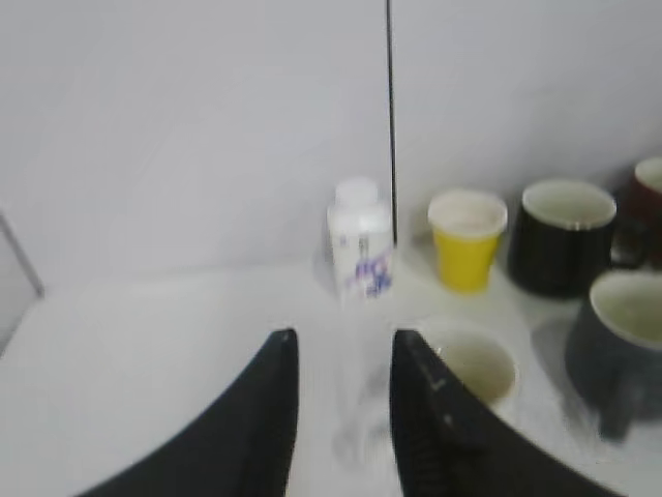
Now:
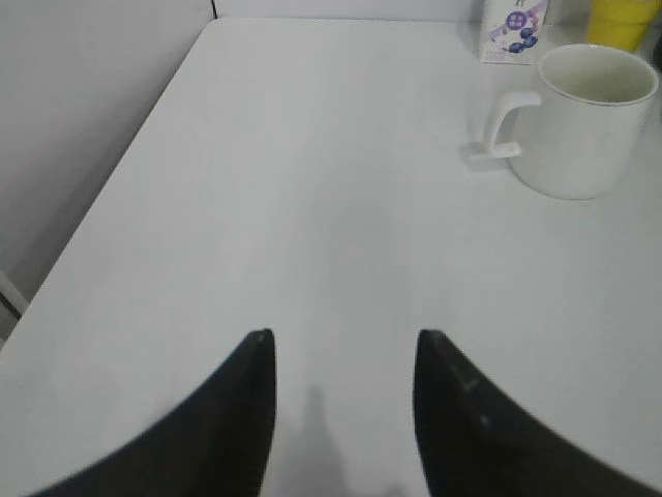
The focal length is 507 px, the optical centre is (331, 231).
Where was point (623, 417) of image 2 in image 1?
out of view
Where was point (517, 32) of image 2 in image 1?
[370, 278]
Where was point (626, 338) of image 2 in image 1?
out of view
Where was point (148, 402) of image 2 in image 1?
out of view
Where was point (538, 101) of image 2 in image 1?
hidden
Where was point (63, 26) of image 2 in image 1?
out of view
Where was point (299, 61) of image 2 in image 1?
[140, 343]
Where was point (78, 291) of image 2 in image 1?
out of view
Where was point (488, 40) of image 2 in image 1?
[344, 287]
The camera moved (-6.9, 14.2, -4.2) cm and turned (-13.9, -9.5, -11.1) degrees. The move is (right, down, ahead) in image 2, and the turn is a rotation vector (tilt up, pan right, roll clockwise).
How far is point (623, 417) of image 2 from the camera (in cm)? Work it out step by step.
In image 1: out of view, so can't triangulate
Estimated depth ≈ 28.6 cm
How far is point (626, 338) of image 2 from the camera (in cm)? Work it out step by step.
In image 1: out of view, so can't triangulate
Estimated depth ≈ 31.9 cm
